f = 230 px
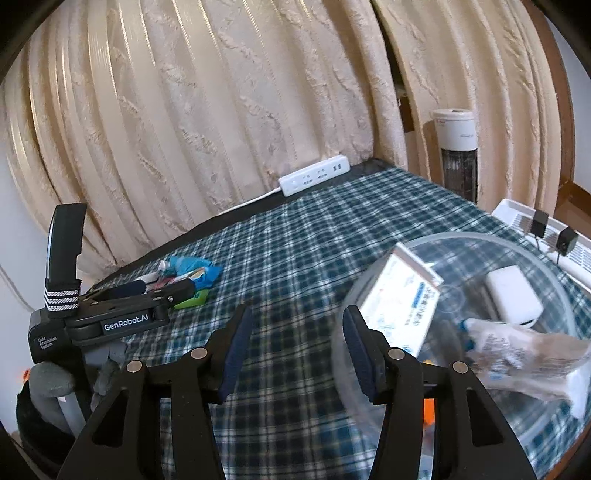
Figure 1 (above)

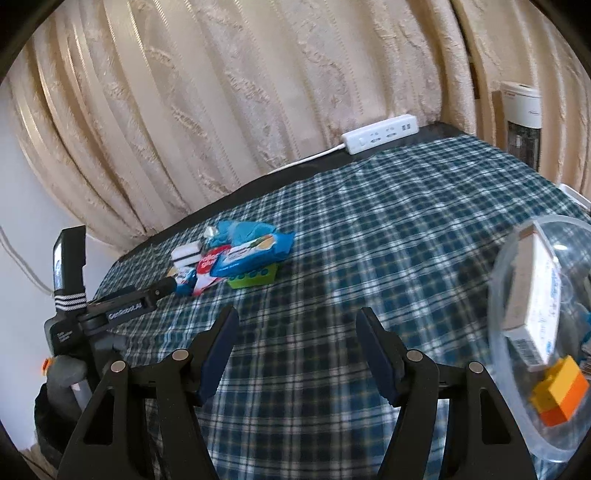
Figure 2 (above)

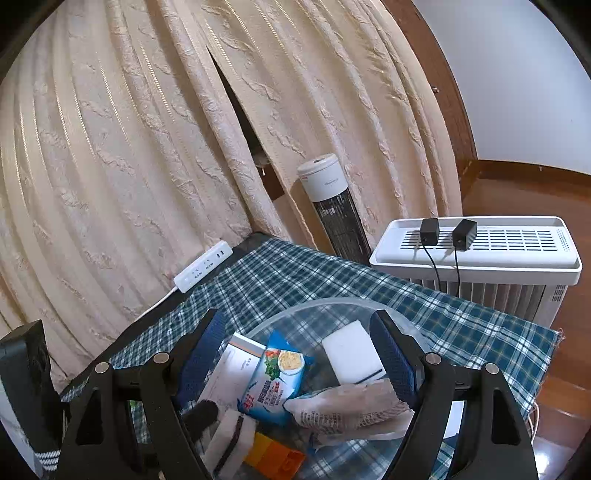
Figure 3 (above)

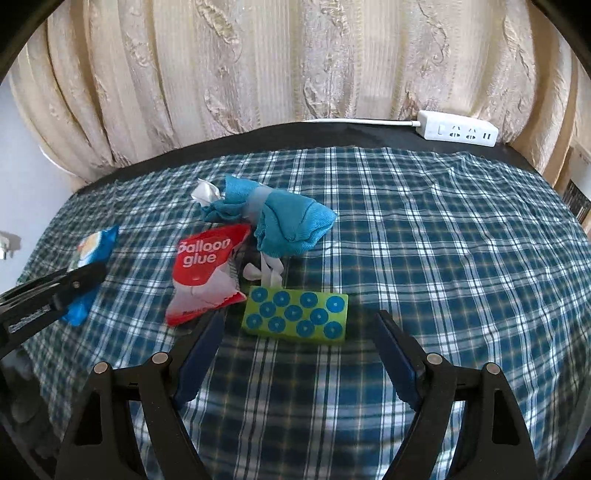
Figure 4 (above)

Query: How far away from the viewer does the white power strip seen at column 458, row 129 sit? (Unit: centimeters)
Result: 27.1
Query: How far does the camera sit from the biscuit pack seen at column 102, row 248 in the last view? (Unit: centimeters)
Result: 14.3
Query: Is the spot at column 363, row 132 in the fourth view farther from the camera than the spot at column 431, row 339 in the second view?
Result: Yes.
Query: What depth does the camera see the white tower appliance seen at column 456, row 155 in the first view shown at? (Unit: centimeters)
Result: 44.4
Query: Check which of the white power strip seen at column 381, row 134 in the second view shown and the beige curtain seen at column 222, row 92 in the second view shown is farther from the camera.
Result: white power strip
